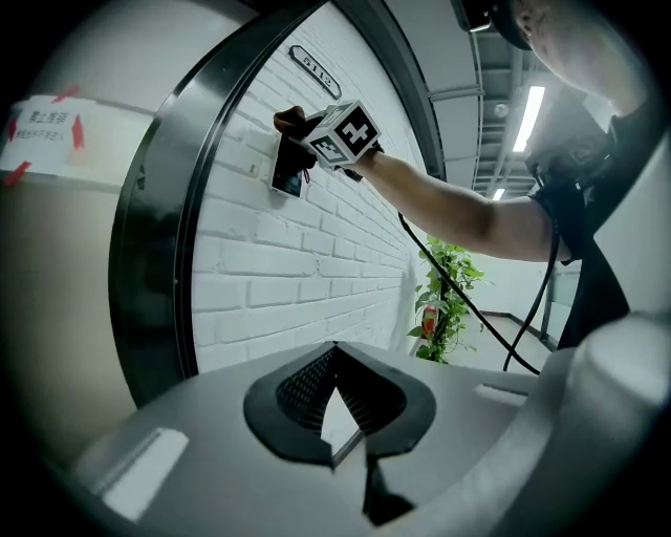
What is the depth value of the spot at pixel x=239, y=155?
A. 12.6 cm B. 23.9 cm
B
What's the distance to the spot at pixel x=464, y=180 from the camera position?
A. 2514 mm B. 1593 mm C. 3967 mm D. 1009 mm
A
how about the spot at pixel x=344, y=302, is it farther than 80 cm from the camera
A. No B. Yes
A
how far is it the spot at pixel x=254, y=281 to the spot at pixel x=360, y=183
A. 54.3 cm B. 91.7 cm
A
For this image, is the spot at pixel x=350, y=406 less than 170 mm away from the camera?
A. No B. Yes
B
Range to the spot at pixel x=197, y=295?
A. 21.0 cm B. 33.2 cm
A
